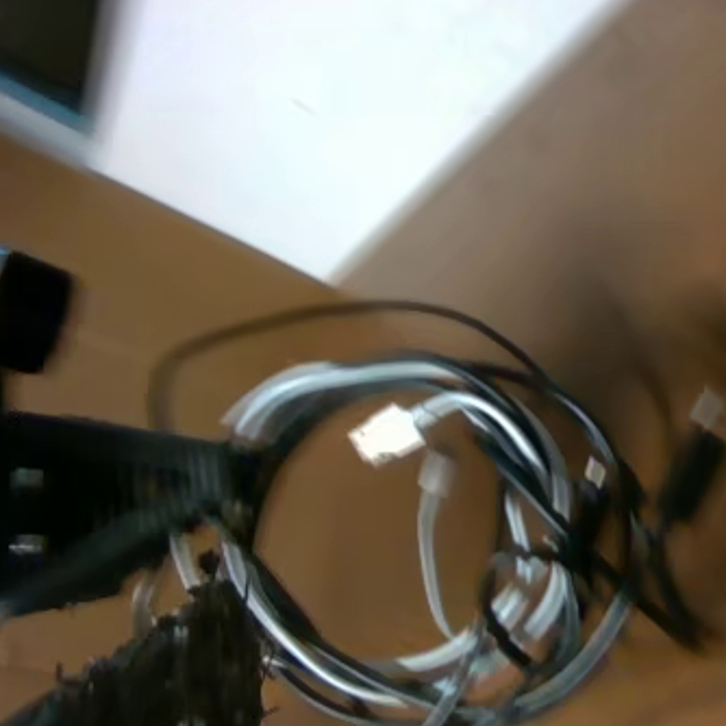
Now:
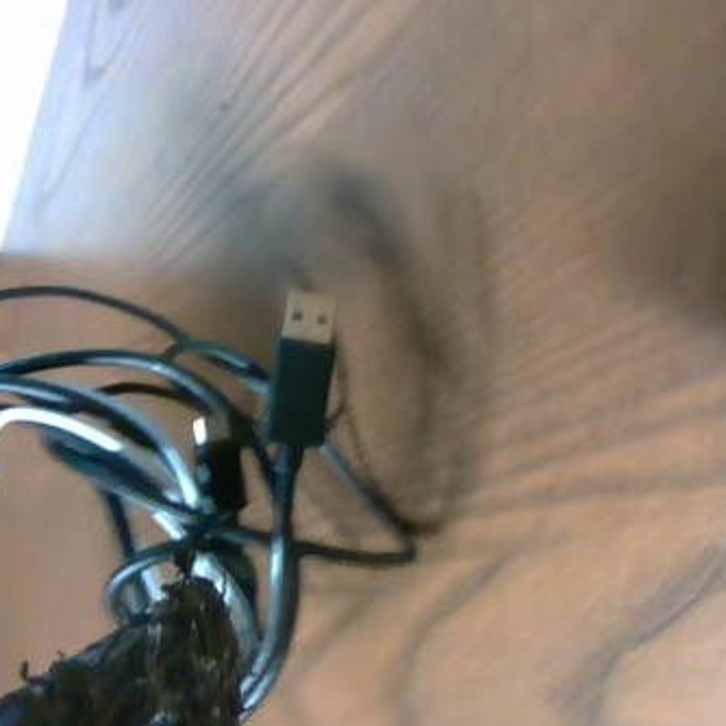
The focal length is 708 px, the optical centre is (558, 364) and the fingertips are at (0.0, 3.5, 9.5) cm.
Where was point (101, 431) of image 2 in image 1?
[521, 438]
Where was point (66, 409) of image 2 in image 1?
[502, 411]
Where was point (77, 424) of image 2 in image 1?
[508, 425]
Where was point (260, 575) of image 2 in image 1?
[598, 601]
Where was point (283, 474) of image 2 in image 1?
[650, 534]
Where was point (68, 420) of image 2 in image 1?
[502, 419]
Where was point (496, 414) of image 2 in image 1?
out of view
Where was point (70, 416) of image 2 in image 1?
[504, 417]
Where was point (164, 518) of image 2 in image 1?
[544, 524]
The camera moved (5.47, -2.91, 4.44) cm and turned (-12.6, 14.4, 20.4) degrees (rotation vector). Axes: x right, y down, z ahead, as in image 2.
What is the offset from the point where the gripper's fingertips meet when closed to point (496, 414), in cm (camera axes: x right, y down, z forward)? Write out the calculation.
Same point in image 1: out of view, so can't triangulate
Depth by eye: about 21.0 cm
Right of the camera = (x - centre x) * depth / focal length = (496 - 558) * 21.0 / 708 = -1.8 cm
Down from the camera = (y - centre y) * depth / focal length = (414 - 364) * 21.0 / 708 = 1.5 cm
From the fingertips = (right, down, depth) - fingertips = (-1.8, 1.5, 21.0) - (0.0, 3.5, 9.5) = (-1.8, -2.0, 11.5) cm
Between the fingers? no
